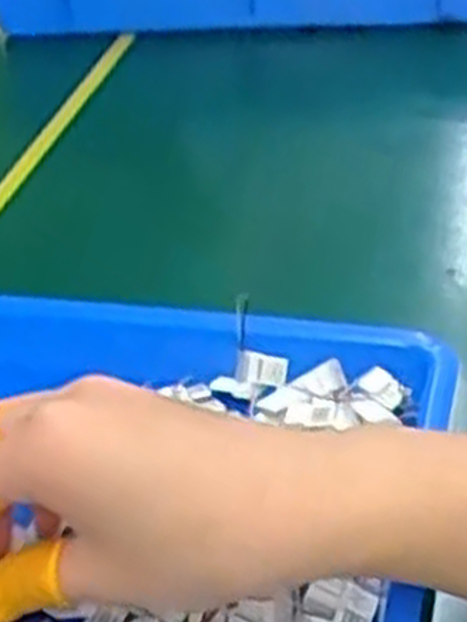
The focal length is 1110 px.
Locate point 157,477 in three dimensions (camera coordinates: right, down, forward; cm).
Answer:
(-2.0, 4.5, 30.6)

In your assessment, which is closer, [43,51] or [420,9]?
[420,9]

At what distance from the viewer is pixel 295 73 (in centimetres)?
70.6

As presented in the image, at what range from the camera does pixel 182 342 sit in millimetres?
442

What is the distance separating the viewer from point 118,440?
0.310m

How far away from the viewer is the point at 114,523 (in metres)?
0.309

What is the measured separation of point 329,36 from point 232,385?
14.06 inches

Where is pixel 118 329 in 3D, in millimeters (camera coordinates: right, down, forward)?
(-45, 7, 447)

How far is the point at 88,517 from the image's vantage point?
1.024ft

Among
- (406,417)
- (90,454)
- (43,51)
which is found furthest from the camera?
(43,51)

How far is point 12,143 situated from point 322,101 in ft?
0.719

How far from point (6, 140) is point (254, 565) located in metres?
0.527

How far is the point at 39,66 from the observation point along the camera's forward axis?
79.3 cm

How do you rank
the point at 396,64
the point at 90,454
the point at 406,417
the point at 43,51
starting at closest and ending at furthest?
the point at 90,454 < the point at 406,417 < the point at 396,64 < the point at 43,51

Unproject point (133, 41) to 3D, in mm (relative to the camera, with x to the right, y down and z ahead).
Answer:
(-66, -178, 744)

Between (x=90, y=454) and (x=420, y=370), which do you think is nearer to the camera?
(x=90, y=454)

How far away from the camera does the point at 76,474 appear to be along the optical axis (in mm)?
308

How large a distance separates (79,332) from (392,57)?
34.6cm

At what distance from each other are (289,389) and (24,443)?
0.134 m

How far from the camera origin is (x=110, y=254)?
2.317 ft

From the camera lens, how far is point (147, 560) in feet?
1.014

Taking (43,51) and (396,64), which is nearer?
(396,64)

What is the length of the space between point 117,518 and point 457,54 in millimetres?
482
